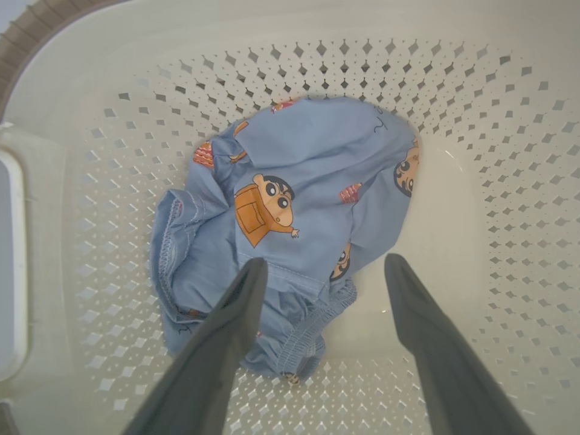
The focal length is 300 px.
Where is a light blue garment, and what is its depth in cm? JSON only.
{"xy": [310, 157], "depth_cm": 20.4}
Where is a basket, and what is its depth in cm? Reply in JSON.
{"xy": [493, 121], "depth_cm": 18.9}
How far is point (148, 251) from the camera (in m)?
0.197
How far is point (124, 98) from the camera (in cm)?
15.5
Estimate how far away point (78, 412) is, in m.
0.130
